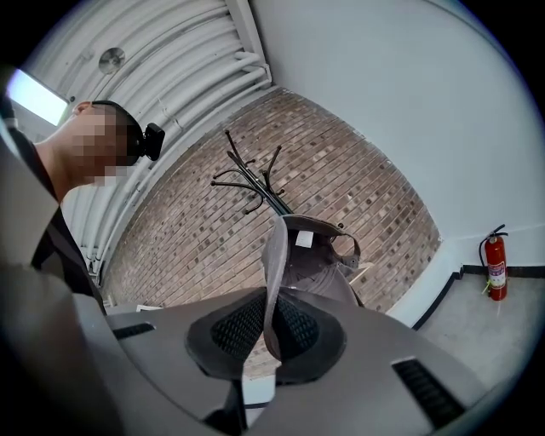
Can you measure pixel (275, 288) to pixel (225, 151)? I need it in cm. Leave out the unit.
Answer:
126.9
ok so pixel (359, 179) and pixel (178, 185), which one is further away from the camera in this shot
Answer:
pixel (178, 185)
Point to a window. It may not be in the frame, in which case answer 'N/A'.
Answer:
N/A
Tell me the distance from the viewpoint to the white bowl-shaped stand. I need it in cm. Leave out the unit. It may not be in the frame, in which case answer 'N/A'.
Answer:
N/A
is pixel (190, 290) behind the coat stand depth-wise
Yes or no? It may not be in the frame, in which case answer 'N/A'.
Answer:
Yes
